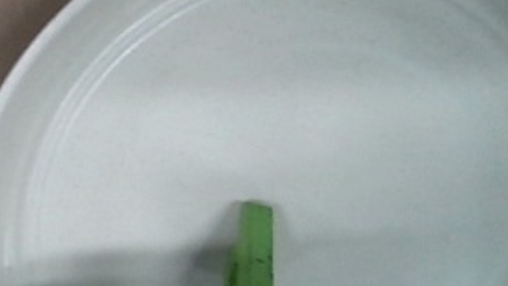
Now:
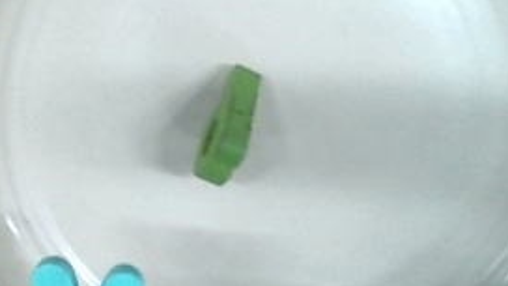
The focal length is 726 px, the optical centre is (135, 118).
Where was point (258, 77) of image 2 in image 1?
[271, 210]
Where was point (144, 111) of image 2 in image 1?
[162, 261]
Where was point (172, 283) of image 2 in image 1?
out of view
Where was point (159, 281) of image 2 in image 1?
out of view
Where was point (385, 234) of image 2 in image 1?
out of view
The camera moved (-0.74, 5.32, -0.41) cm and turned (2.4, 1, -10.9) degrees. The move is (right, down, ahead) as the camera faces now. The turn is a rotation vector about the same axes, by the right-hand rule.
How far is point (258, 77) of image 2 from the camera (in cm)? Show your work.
Match in image 1: (271, 210)
Lens distortion: small
With the camera's turn undone = (271, 210) rotated by (-2.4, -1, 10.9) degrees = (236, 264)
Shift in y = 264 - 77 = 187 px
Pixels from centre = 264 - 118 = 146 px
Depth = (focal length × move down - pixels from centre × move ahead) / shift = (726 × 5.32 - 146 × (-0.41)) / 187 = (3862.32 - (-59.86)) / 187 = 3922.18 / 187 = 21.0 cm
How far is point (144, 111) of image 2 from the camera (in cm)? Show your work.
Match in image 1: (162, 261)
Lens distortion: small
With the camera's turn undone = (162, 261) rotated by (-2.4, -1, 10.9) degrees = (119, 294)
Shift in y = 294 - 111 = 183 px
Pixels from centre = 294 - 118 = 176 px
Depth = (focal length × move down - pixels from centre × move ahead) / shift = (726 × 5.32 - 176 × (-0.41)) / 183 = (3862.32 - (-72.16)) / 183 = 3934.48 / 183 = 21.5 cm
